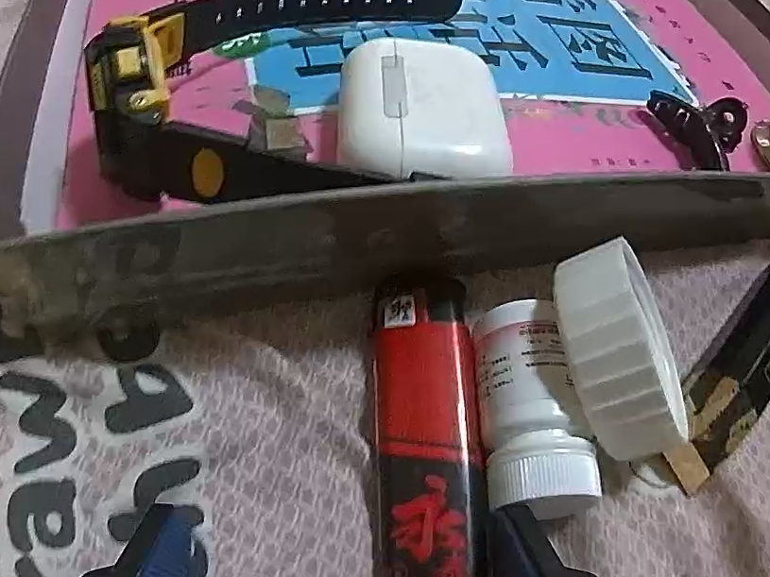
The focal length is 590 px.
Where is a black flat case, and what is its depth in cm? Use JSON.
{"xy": [747, 367], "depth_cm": 13.0}
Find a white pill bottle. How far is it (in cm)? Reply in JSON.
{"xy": [529, 415], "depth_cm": 11.9}
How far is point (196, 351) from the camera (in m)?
0.14
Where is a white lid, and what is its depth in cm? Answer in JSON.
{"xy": [616, 359], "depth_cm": 10.6}
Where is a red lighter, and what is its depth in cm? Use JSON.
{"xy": [425, 463], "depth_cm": 12.4}
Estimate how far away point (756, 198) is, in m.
0.14
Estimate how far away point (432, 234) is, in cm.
12.6
